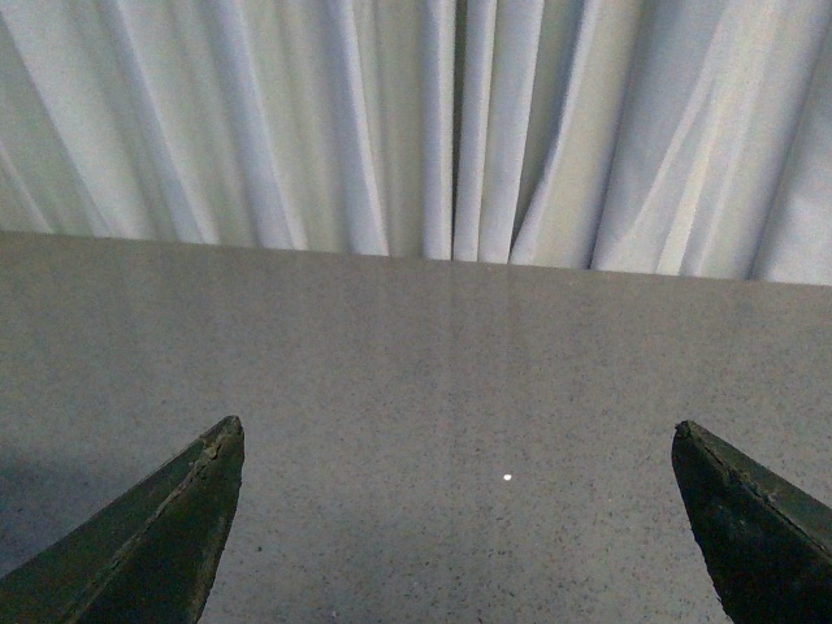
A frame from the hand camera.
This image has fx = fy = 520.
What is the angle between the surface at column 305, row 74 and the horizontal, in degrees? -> 87
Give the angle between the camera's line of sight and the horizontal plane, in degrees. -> 32
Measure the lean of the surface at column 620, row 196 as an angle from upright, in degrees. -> 2
